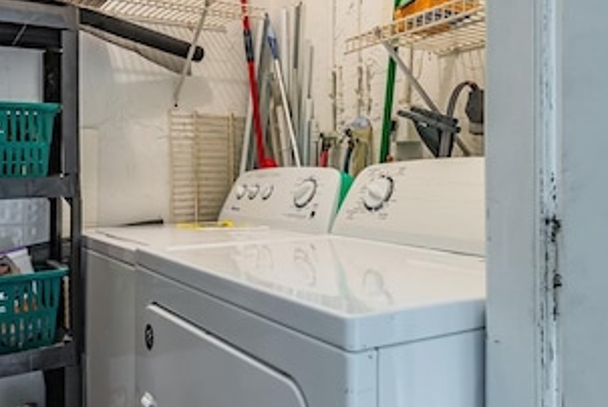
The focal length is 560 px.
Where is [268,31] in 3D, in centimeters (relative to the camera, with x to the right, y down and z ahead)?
(-16, -76, 246)

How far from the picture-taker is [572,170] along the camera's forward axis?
0.68 m

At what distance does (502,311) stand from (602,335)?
0.41 feet

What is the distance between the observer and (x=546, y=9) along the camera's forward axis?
2.28 ft

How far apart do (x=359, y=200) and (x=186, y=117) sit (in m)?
1.04

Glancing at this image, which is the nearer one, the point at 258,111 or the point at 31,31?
the point at 31,31

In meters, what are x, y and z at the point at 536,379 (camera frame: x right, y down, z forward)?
(0.28, 0.22, 0.71)

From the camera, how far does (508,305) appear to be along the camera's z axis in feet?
2.45

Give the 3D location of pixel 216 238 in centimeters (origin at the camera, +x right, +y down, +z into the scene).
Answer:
(-25, 10, 157)

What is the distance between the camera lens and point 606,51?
2.09ft

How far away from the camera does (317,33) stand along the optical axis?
230 centimetres

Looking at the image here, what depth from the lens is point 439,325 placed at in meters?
0.77

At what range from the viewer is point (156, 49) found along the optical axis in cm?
217

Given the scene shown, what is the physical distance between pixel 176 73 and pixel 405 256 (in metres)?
1.47

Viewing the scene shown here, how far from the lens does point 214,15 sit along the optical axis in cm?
232

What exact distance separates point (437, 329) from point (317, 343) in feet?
0.55

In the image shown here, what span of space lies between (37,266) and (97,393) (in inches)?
20.9

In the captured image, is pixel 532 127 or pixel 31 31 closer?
pixel 532 127

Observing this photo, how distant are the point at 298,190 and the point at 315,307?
3.68ft

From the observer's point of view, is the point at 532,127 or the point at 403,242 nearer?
the point at 532,127

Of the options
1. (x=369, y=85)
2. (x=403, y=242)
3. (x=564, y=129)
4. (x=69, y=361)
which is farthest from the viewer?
(x=369, y=85)

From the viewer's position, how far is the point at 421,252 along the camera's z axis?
1.31 meters

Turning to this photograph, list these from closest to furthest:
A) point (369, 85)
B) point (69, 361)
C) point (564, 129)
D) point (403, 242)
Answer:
1. point (564, 129)
2. point (403, 242)
3. point (69, 361)
4. point (369, 85)
